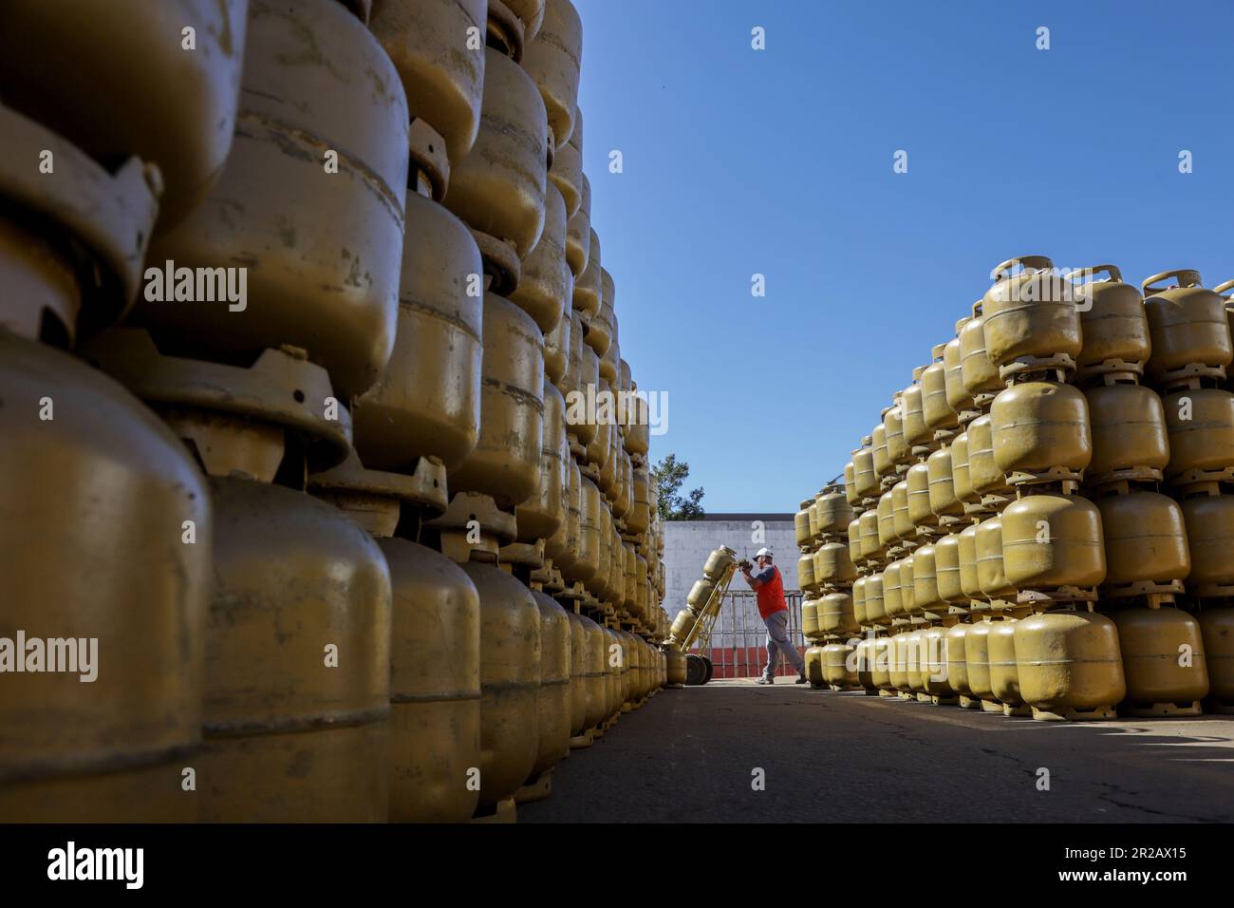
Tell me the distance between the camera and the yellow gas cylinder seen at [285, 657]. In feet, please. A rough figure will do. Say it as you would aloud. four feet
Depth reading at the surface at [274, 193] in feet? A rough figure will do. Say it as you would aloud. four feet
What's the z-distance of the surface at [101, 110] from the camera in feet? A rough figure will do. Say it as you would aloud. four feet
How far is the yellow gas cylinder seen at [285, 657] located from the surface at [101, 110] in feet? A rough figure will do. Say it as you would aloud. two feet
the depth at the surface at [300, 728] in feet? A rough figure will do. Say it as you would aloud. four feet
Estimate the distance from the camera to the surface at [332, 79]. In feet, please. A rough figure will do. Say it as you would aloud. four feet
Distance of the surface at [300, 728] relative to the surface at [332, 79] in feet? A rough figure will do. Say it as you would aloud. two feet
